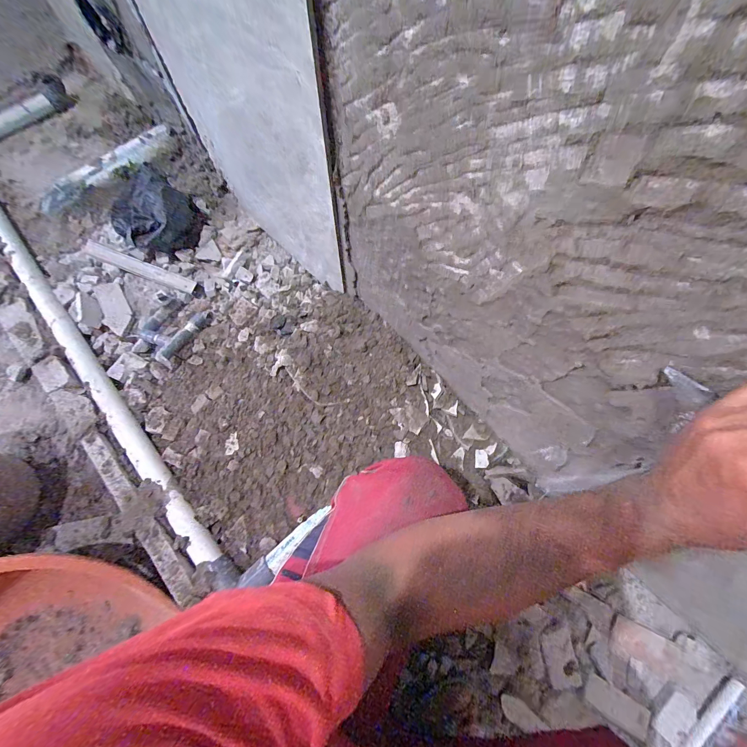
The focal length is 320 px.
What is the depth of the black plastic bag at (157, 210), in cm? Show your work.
Opposite edges: (124, 191), (194, 248)
True span ≈ 24.2 cm
Span in pixels = sqrt((194 - 124)^2 + (248 - 191)^2) = 90 px
Distance = focal length * true span / span in pixels = 320 * 24.2 / 90 = 86.0 cm
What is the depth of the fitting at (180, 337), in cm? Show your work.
Opposite edges: (209, 310), (162, 364)
True span ≈ 17.8 cm
Span in pixels = sqrt((209 - 162)^2 + (364 - 310)^2) = 72 px
Distance = focal length * true span / span in pixels = 320 * 17.8 / 72 = 79.1 cm
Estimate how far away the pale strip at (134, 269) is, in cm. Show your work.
Opposite edges: (84, 246), (195, 289)
True span ≈ 33.5 cm
Span in pixels = sqrt((195 - 84)^2 + (289 - 246)^2) = 119 px
Distance = focal length * true span / span in pixels = 320 * 33.5 / 119 = 90.1 cm
